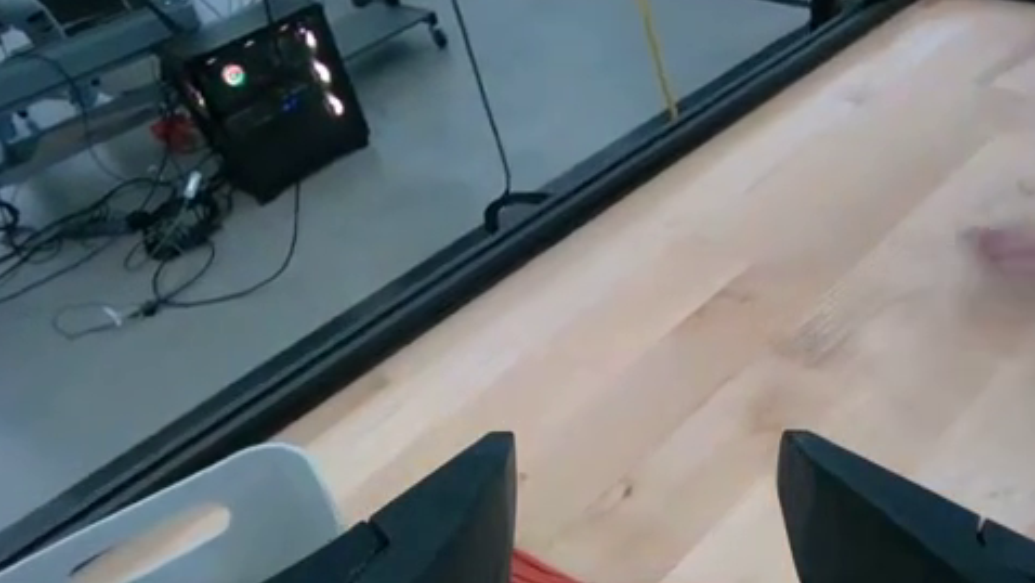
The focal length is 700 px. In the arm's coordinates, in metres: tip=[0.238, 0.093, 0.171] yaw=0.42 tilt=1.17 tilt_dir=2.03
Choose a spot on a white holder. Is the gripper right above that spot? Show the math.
White holder: at (165, 542)
Spot straight below the gripper: below the image
Gap right in the image ≈ -0.192 m
Gap up in the image ≈ 0.078 m
Image right, in the arm's axes = (cos(yaw), sin(yaw)) = (cos(0.42), sin(0.42)) = (0.913, 0.408)
Image up, in the arm's axes = (-sin(yaw), cos(yaw)) = (-0.408, 0.913)
Move = gap right × image right + gap up × image up = -0.192 × (0.913, 0.408) + 0.078 × (-0.408, 0.913) = (-0.207, -0.007) m
Goal = tip + move = (0.238, 0.093) + (-0.207, -0.007) = (0.031, 0.086) m
Length of the move = √((-0.207)² + (-0.007)²) = 0.207 m
Lined up (within 0.02 m)? 0.207 ≥ 0.02, so no
